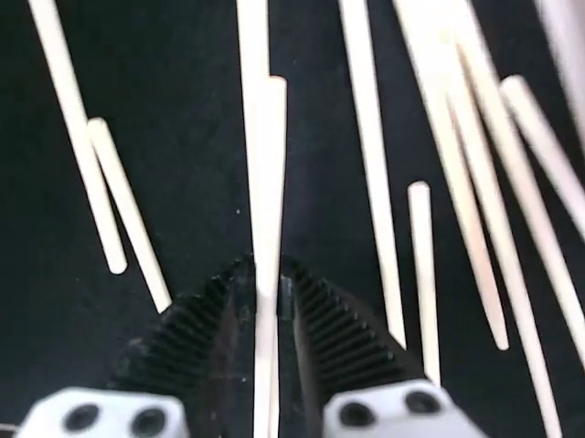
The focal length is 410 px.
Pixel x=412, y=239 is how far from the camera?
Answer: 5.7 inches
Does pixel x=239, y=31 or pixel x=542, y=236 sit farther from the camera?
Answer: pixel x=542, y=236
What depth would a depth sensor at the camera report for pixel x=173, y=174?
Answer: 5.4 inches
